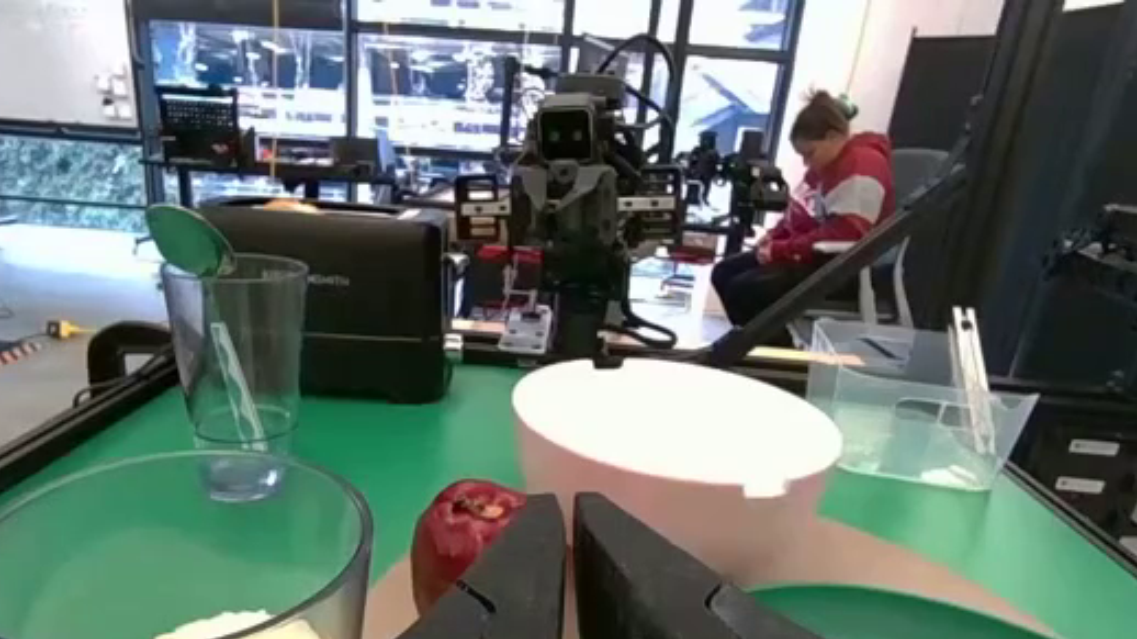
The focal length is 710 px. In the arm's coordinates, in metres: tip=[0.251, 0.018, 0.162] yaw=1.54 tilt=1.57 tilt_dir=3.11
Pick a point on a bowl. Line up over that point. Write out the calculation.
Bowl: at (128, 572)
Going straight down, the gripper lands: below the picture
Error right in the picture ~ -0.105 m
Error up in the picture ~ 0.064 m
Picture right, in the arm's axes = (cos(yaw), sin(yaw)) = (cos(1.54), sin(1.54)) = (0.031, 1.000)
Picture up, in the arm's axes = (-sin(yaw), cos(yaw)) = (-1.000, 0.031)
Move = error right * picture right + error up * picture up = -0.105 * (0.031, 1.000) + 0.064 * (-1.000, 0.031) = (-0.067, -0.103) m
Target = tip + move = (0.251, 0.018) + (-0.067, -0.103) = (0.184, -0.085) m
Length of the move = sqrt((-0.067)**2 + (-0.103)**2) = 0.123 m
Lined up before moving (within 0.02 m)? 0.123 >= 0.02, so no
